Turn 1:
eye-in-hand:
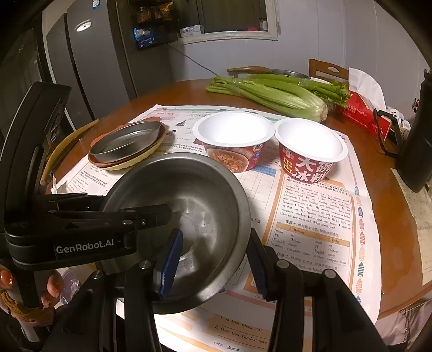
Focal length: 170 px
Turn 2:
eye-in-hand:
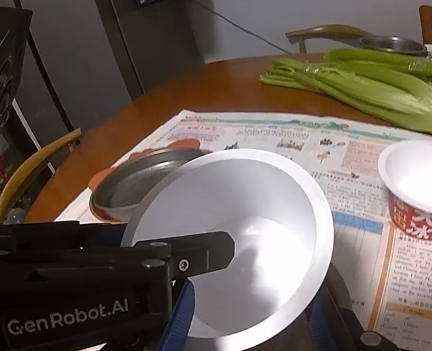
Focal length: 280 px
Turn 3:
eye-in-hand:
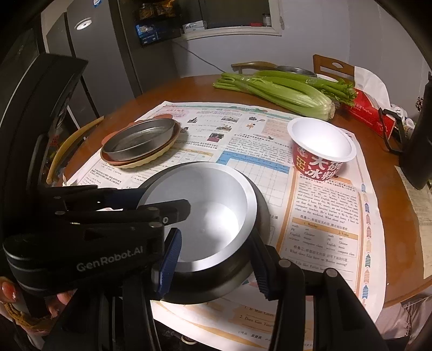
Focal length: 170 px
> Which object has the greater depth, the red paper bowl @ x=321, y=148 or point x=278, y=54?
Point x=278, y=54.
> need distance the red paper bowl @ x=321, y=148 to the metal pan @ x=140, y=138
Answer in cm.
33.0 centimetres.
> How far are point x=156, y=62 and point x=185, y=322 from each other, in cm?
141.0 centimetres.
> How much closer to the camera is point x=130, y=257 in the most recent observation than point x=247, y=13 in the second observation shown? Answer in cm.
125.2 centimetres.
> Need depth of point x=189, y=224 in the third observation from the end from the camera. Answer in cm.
16.1 centimetres.
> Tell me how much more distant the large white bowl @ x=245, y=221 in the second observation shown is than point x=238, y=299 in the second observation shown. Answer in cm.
2.7 centimetres.
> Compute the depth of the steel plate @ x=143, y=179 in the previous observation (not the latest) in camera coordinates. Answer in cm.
36.5 centimetres.
